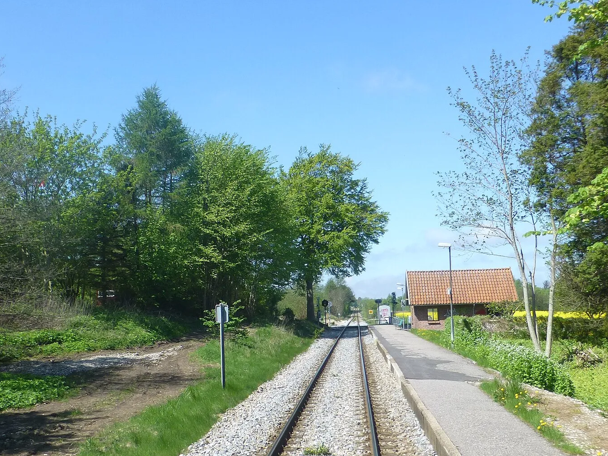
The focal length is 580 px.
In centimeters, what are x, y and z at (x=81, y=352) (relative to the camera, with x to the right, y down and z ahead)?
(-907, 505, 2295)

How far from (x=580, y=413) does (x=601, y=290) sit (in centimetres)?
689

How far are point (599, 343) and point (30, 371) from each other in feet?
73.5

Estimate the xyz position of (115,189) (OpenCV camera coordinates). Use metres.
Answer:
(-10.95, -2.22, 33.47)

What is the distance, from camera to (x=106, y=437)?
10.1 m

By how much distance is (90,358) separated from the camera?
21.5m

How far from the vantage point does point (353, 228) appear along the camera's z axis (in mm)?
52009

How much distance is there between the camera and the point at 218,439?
987 cm

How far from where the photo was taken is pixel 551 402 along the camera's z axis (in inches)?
489

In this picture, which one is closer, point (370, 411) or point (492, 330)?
point (370, 411)

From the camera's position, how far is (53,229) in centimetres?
2801

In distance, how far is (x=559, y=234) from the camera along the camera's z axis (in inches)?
451

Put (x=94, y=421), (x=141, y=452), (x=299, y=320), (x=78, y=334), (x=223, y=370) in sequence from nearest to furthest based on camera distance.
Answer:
1. (x=141, y=452)
2. (x=94, y=421)
3. (x=223, y=370)
4. (x=78, y=334)
5. (x=299, y=320)

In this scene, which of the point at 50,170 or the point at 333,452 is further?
the point at 50,170

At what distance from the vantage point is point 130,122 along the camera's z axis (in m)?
39.9

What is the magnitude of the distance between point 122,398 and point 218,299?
76.4 ft

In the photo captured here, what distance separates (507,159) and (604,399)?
27.3 feet

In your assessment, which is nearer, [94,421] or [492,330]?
[94,421]

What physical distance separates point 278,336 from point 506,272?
96.9 feet

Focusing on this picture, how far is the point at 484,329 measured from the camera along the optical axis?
29298 mm

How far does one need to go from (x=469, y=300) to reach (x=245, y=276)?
844 inches

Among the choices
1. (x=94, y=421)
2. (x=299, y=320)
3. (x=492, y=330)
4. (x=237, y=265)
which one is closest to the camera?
(x=94, y=421)

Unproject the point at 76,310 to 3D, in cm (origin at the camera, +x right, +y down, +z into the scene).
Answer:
(-1080, 390, 2685)
